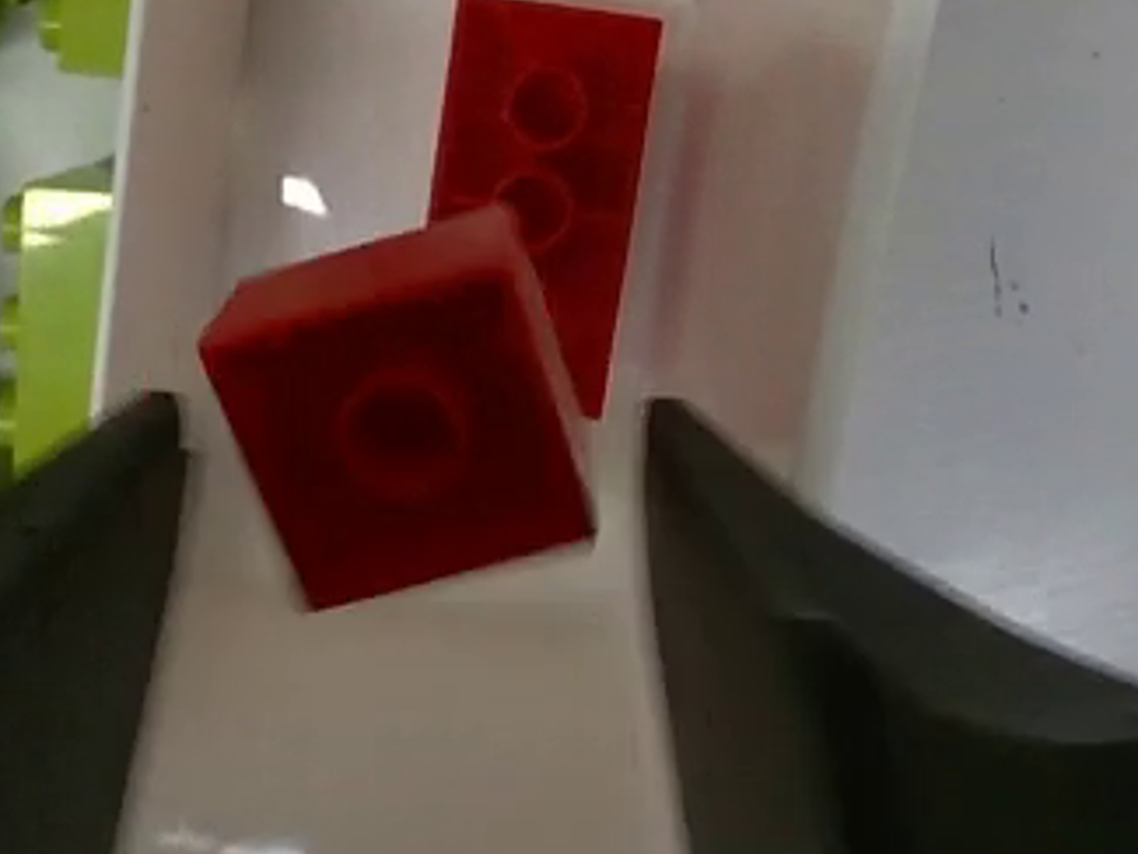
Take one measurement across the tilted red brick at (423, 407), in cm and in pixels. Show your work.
Real size ≈ 3.5 cm
Edge pixels: (245, 465), (562, 363)
Apparent size = sqrt((562 - 245)^2 + (465 - 363)^2) = 333 px
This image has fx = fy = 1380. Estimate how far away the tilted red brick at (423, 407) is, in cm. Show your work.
Depth = focal length * real size / apparent size = 1380 * 3.5 / 333 = 14.5 cm
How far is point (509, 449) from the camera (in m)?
0.143
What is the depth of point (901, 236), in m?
0.238
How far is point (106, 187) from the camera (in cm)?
20.8
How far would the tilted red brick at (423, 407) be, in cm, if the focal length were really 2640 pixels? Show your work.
Depth = focal length * real size / apparent size = 2640 * 3.5 / 333 = 27.7 cm
